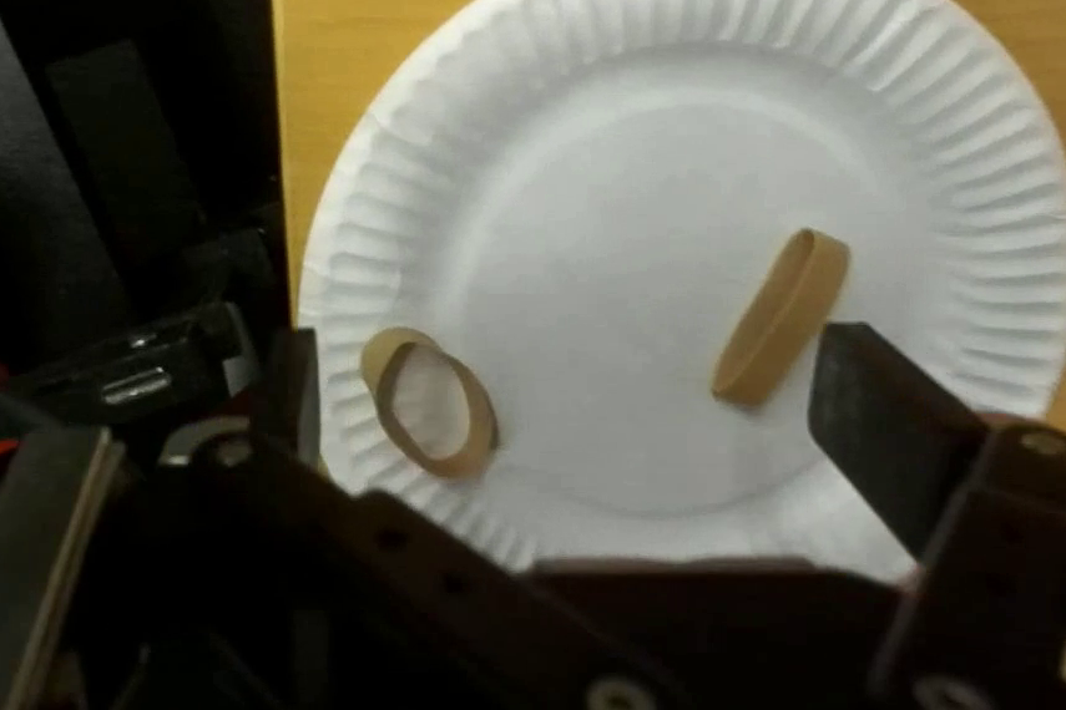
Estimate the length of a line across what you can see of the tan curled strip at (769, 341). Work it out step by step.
True span ≈ 5.7 cm
Edges: (734, 401), (832, 237)
Apparent span = √((832 - 734)² + (401 - 237)²) = 191 px
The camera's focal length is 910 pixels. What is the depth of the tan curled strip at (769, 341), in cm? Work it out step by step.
Depth = focal length · true span / apparent span = 910 · 5.7 / 191 = 27.2 cm
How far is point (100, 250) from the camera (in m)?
0.27
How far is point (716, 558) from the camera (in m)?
0.30
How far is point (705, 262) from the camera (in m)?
0.28
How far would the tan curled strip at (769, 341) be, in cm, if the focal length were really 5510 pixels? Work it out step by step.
Depth = focal length · true span / apparent span = 5510 · 5.7 / 191 = 164.4 cm
